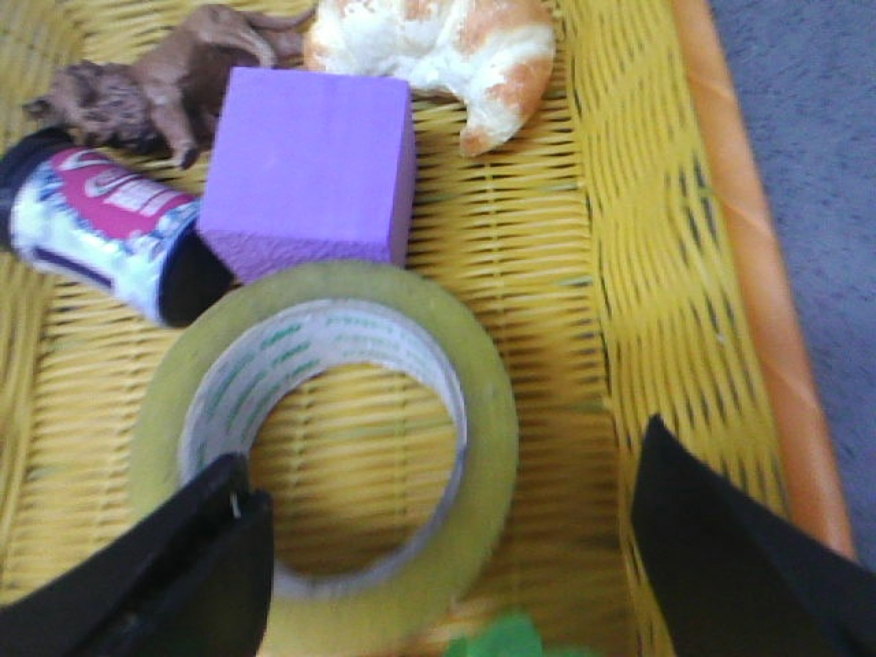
[request] If the arm is centered on the tape @ x=315, y=318 and needs to be centered on the croissant @ x=479, y=51, does it move right or left in the camera view?
[reply] right
[request] If you average the pixel positions of the croissant @ x=479, y=51 and the tape @ x=315, y=318, is the result to the right or left of the tape @ x=315, y=318?
[reply] right
[request] To centre the yellow basket @ x=607, y=242 in the frame, would a left or right pan of the camera help?
[reply] right
